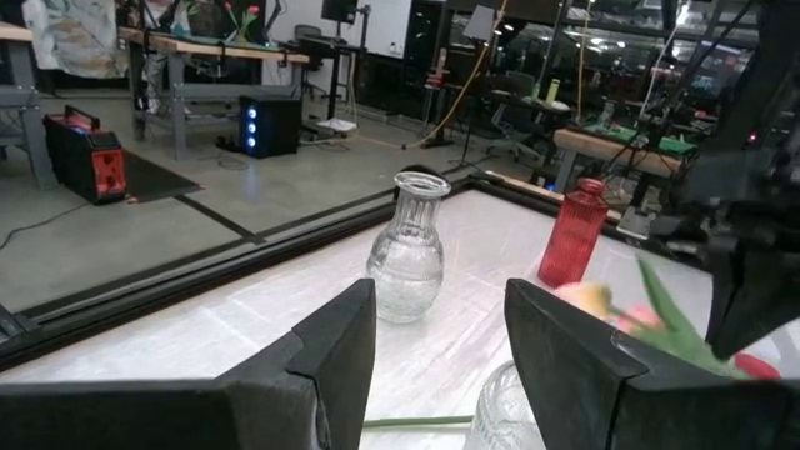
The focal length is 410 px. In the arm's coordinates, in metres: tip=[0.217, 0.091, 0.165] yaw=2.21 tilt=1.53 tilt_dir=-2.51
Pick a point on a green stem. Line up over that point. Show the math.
Green stem: at (456, 419)
Going straight down, the gripper lands: below the image
Gap right in the image ≈ 0.058 m
Gap up in the image ≈ 0.122 m
Image right, in the arm's axes = (cos(yaw), sin(yaw)) = (cos(2.21), sin(2.21)) = (-0.597, 0.803)
Image up, in the arm's axes = (-sin(yaw), cos(yaw)) = (-0.803, -0.597)
Move = gap right × image right + gap up × image up = 0.058 × (-0.597, 0.803) + 0.122 × (-0.803, -0.597) = (-0.133, -0.026) m
Target = tip + move = (0.217, 0.091) + (-0.133, -0.026) = (0.084, 0.065) m
Distance to move = √((-0.133)² + (-0.026)²) = 0.136 m
Already lined up (within 0.02 m)? 0.136 ≥ 0.02, so no
